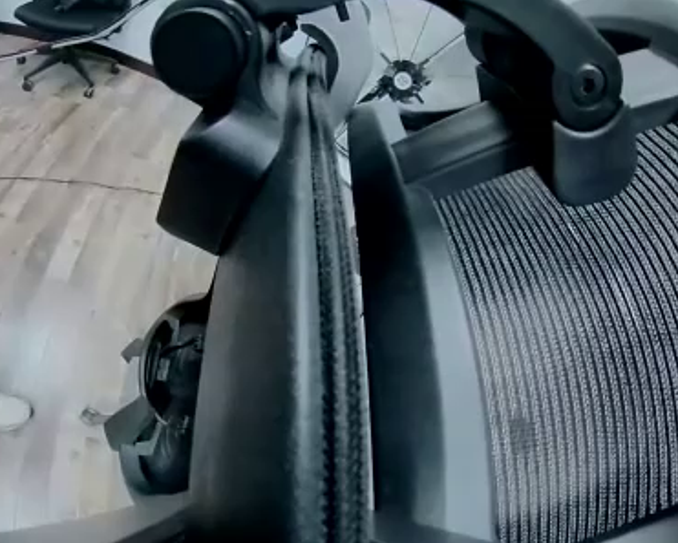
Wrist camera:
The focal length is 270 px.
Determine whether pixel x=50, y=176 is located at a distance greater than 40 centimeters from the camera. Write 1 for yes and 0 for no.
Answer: 1
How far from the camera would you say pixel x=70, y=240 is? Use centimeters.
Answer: 76.3 centimeters.
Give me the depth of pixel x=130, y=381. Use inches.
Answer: 28.1 inches.
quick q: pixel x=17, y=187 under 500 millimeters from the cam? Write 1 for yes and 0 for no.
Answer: 0
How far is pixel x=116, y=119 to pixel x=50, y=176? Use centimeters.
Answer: 59.7 centimeters.
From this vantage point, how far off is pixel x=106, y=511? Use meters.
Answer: 0.435 meters.
